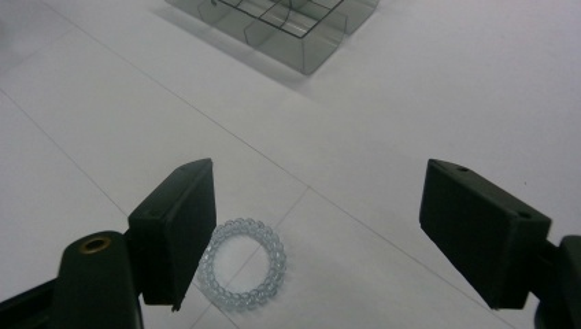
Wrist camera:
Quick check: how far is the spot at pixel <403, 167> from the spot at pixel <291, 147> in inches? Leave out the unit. 3.2
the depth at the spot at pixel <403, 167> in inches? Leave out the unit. 8.1
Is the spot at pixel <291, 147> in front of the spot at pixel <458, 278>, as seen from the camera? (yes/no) No.
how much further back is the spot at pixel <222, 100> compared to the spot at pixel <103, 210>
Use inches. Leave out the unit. 1.5
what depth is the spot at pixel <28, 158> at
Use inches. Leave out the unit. 9.3
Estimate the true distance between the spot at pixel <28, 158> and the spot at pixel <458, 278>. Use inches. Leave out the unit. 12.6
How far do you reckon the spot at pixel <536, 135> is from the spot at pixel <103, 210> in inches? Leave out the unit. 12.3
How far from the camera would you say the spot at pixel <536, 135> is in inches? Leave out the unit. 8.3
